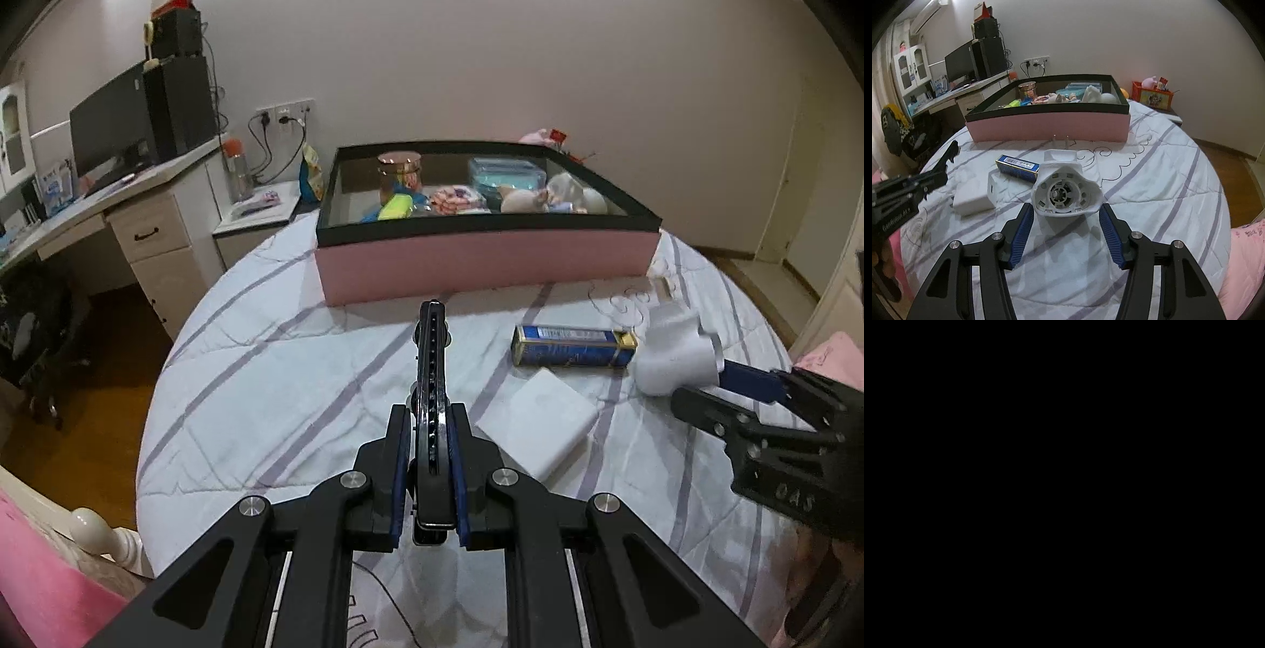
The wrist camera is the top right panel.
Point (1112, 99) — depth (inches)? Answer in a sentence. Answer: Looking through the camera, point (1112, 99) is about 9.2 in away.
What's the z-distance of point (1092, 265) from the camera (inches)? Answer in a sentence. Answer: From where the picture was taken, point (1092, 265) is about 3.9 in away.
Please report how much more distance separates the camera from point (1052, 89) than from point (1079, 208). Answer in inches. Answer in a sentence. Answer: The distance from the camera to point (1052, 89) minus the distance to point (1079, 208) comes out to 10.0 in.
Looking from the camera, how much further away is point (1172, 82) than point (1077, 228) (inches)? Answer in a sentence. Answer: The extra depth of point (1172, 82) over point (1077, 228) is 31.9 in.
